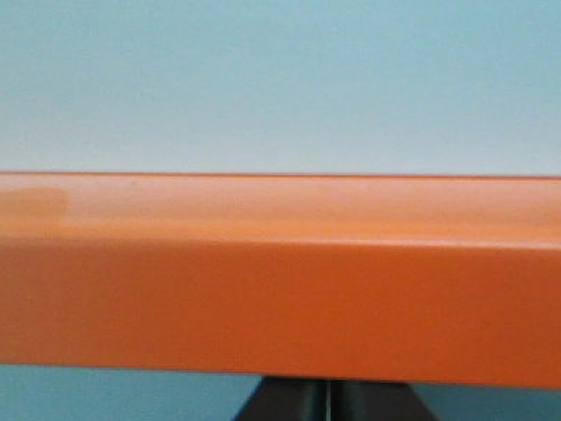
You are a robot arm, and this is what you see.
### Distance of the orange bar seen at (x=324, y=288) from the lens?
approximately 8.7 cm

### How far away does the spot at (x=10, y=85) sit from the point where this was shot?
approximately 11.7 cm

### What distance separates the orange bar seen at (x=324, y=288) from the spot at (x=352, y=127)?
approximately 3.1 cm

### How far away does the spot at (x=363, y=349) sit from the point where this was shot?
approximately 8.9 cm

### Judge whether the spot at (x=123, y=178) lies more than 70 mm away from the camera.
yes

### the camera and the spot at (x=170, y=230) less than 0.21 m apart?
yes

